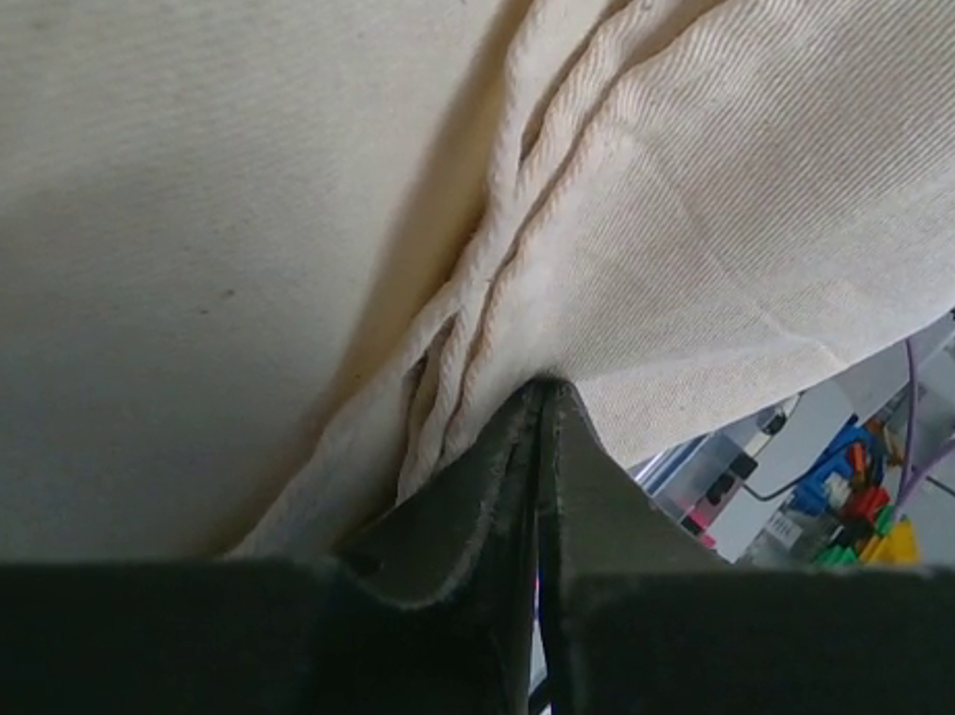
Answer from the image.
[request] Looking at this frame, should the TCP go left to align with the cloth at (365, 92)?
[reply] yes
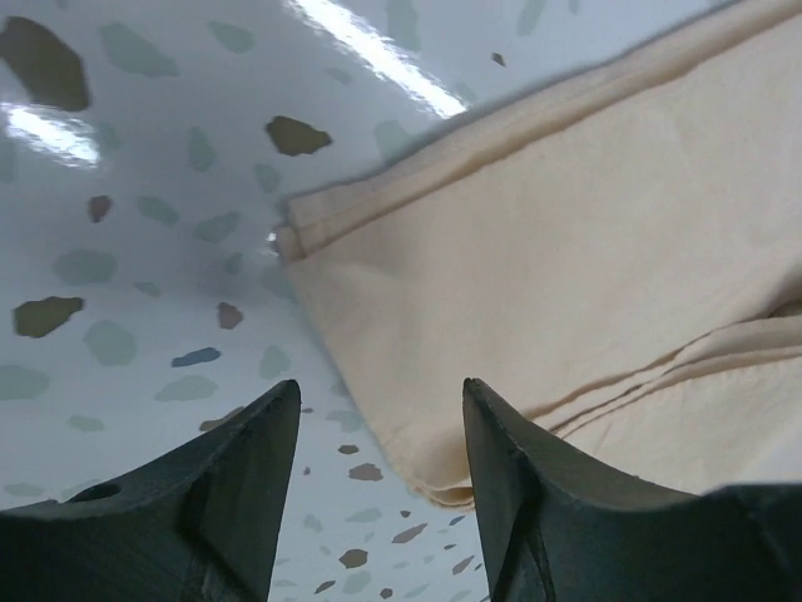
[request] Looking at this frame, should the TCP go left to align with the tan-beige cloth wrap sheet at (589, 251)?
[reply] no
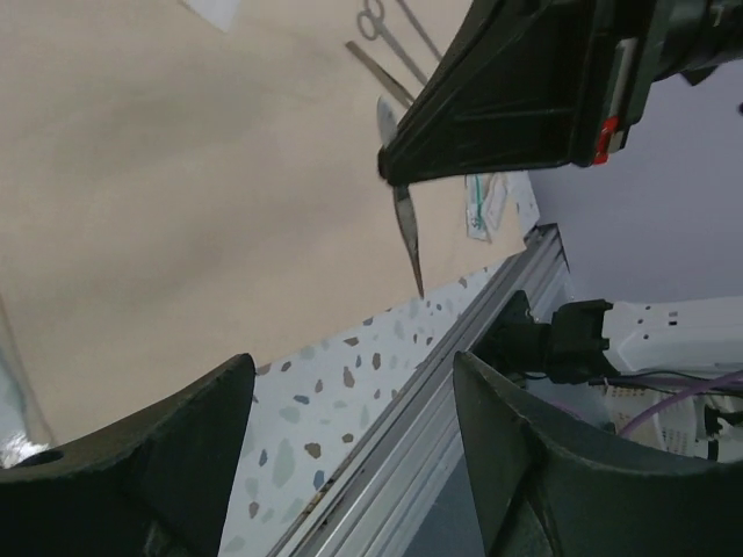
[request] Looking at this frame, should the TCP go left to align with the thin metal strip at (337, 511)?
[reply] yes
